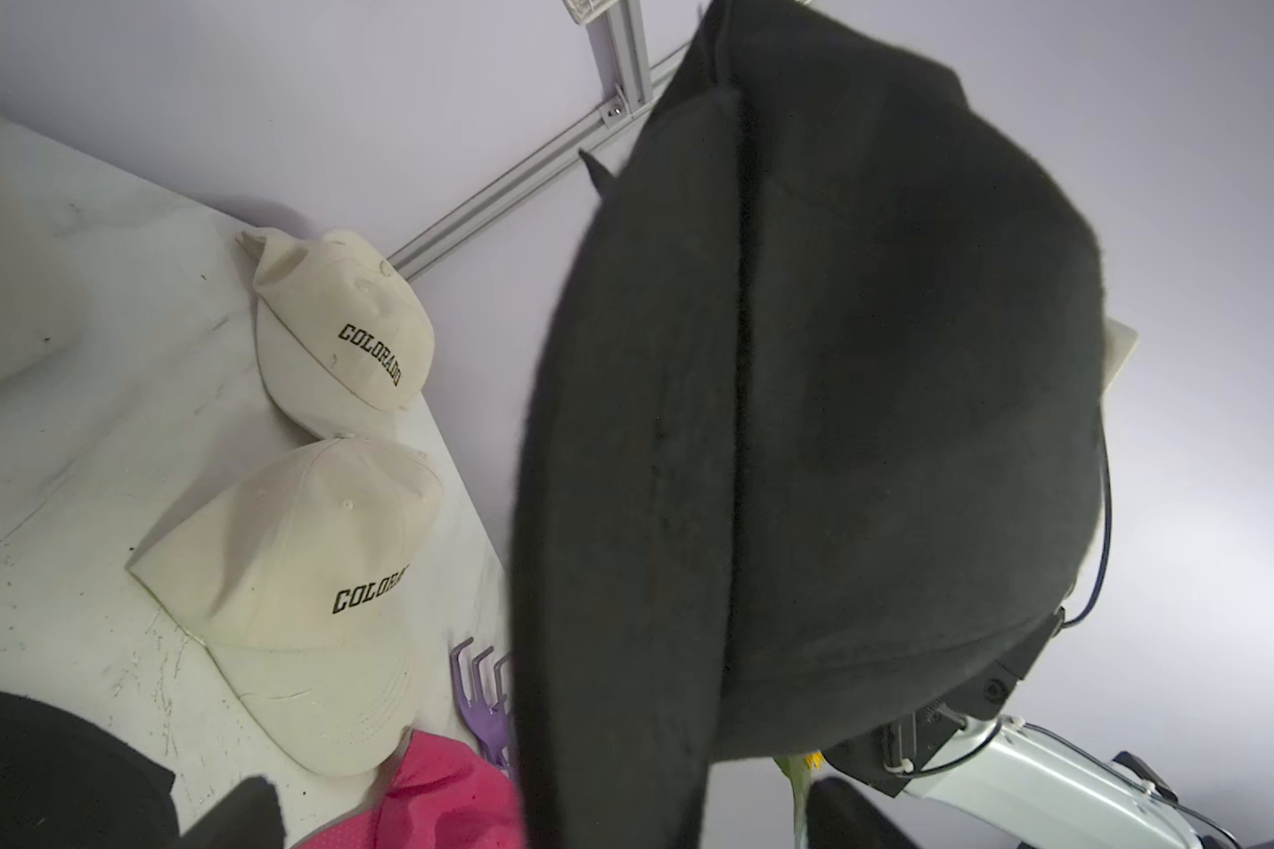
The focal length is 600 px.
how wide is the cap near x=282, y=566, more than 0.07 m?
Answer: Yes.
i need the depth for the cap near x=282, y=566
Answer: 0.350 m.
